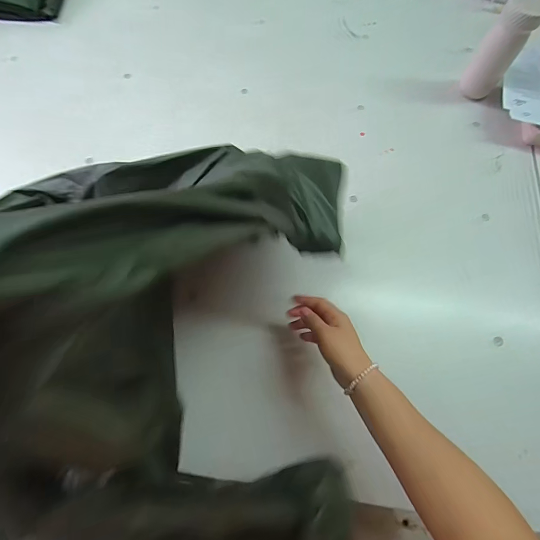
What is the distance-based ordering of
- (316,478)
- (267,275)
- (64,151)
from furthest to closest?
1. (64,151)
2. (267,275)
3. (316,478)

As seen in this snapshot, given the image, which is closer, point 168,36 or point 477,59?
point 477,59

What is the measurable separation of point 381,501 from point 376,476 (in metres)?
0.029

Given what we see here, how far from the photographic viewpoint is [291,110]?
0.681m

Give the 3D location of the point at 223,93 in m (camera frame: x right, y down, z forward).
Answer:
(-0.096, -0.369, 0.703)

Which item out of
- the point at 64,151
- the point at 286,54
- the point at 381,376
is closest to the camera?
the point at 381,376

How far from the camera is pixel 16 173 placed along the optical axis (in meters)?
0.631

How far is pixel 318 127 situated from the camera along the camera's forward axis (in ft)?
2.208

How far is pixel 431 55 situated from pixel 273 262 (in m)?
0.599

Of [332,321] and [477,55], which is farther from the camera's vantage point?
[477,55]

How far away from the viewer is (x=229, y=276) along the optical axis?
532 millimetres

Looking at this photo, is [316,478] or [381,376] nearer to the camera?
[316,478]

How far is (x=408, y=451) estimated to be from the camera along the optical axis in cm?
35.2

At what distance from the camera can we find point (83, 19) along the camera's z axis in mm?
752

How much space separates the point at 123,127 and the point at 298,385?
576mm

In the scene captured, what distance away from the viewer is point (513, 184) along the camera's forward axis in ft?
1.978

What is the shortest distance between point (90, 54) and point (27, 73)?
0.422ft

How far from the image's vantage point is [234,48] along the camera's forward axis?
2.441ft

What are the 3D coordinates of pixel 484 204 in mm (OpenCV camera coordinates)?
(388, -119, 600)

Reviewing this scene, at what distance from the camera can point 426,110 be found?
70.0cm

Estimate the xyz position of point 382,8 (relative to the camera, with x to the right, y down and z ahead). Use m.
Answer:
(0.271, -0.629, 0.790)

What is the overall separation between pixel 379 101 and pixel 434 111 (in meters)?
0.120

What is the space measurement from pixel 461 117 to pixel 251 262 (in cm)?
55.3
